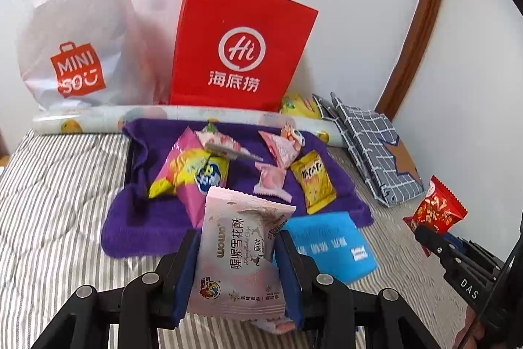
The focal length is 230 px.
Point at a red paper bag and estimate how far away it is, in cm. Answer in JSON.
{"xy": [241, 45], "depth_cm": 34.4}
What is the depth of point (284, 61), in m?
0.376
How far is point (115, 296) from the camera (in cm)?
6.6
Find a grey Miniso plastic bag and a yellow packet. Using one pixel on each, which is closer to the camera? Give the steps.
Grey Miniso plastic bag: pixel (75, 35), depth ≈ 21.1 cm
Yellow packet: pixel (313, 181), depth ≈ 31.5 cm
Comparison: 21.1 < 31.5
Answer: grey Miniso plastic bag
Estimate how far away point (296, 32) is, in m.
0.334
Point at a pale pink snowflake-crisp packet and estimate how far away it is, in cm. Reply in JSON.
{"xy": [239, 259], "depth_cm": 11.4}
